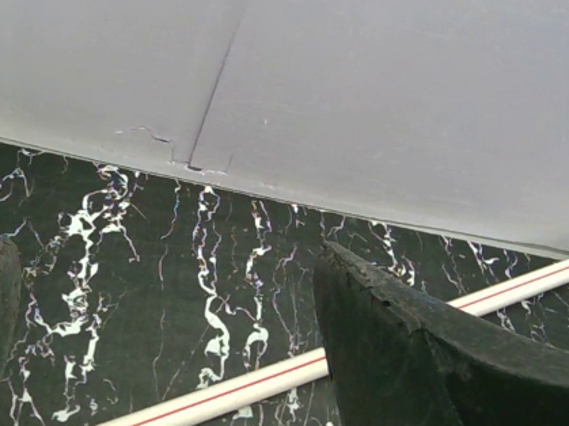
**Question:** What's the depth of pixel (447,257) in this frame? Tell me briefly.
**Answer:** Looks like 29.3 in.

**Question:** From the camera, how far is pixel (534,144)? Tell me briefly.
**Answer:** Approximately 27.5 in.

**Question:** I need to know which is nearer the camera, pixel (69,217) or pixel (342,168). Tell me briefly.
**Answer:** Going with pixel (69,217).

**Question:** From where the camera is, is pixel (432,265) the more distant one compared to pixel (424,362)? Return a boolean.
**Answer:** true

